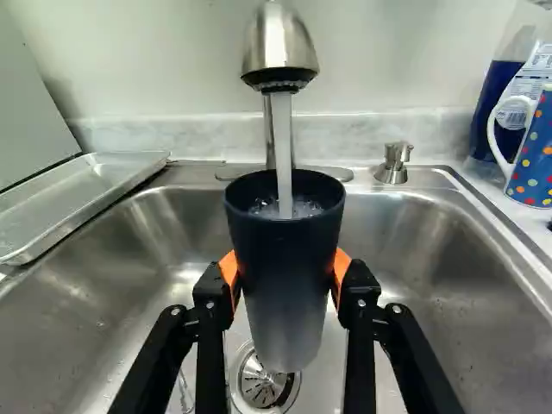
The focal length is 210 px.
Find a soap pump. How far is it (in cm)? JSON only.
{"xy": [393, 165], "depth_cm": 33.8}
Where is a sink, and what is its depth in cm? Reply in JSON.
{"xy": [431, 258], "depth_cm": 31.1}
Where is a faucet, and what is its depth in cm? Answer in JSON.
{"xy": [278, 51], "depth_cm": 11.7}
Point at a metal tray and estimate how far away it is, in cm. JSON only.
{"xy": [86, 194], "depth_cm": 37.3}
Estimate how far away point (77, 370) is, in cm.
27.9
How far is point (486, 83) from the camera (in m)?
0.29
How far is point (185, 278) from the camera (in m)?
0.44
